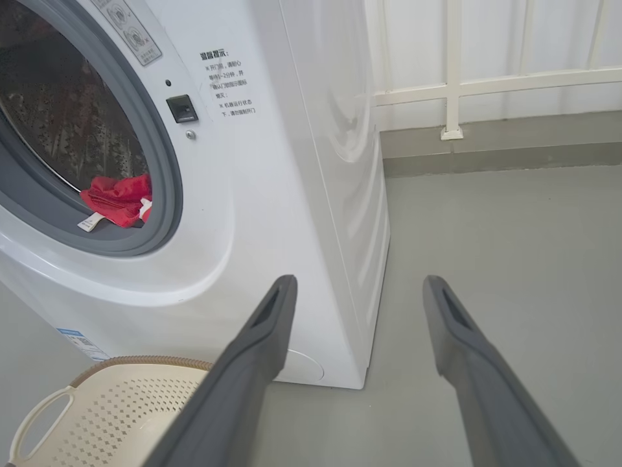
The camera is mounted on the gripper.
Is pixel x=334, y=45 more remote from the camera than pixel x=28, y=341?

no

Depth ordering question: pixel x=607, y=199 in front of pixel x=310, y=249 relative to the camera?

no

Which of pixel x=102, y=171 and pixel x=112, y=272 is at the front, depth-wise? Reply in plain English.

Of the two, pixel x=102, y=171 and pixel x=112, y=272, the one nearest the camera is pixel x=112, y=272.

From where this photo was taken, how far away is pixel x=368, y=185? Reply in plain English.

The distance from the camera to pixel x=368, y=185 is 510 mm.

